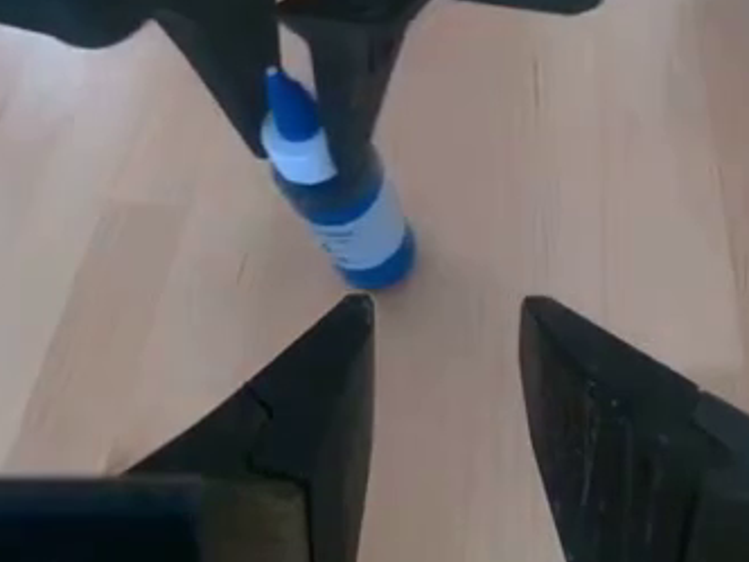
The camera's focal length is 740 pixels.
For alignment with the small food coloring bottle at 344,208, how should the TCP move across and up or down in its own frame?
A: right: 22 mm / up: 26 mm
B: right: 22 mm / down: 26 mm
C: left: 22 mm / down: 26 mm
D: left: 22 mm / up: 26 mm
C
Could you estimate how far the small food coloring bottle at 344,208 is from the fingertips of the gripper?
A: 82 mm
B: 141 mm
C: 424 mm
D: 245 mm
B
